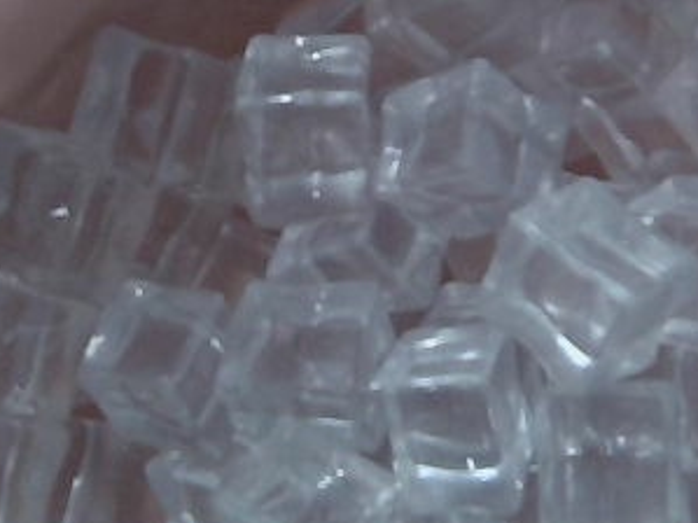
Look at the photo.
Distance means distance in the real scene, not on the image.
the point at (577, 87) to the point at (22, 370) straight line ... 9.8 cm
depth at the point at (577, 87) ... 17.0 cm
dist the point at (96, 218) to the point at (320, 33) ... 4.8 cm
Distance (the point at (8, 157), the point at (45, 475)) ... 5.0 cm
